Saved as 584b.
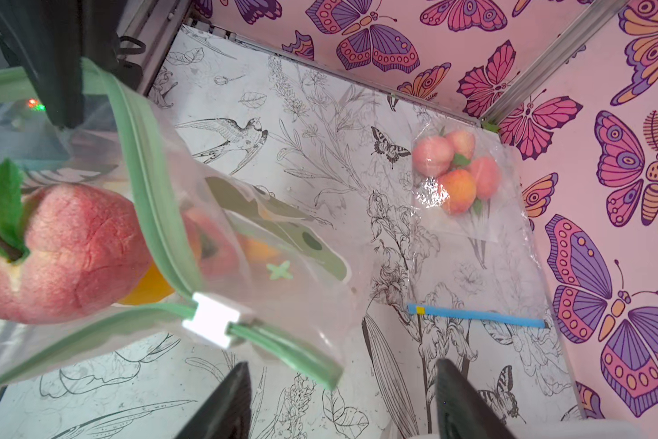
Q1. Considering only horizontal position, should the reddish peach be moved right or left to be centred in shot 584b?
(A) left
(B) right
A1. (A)

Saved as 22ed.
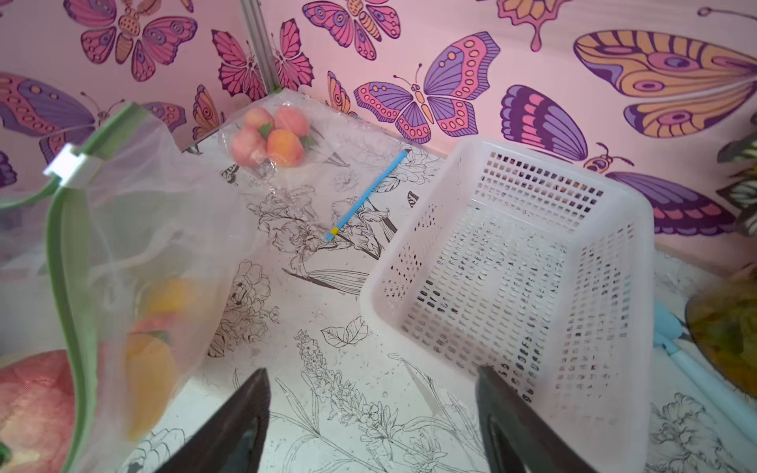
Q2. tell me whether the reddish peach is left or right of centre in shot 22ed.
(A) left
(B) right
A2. (A)

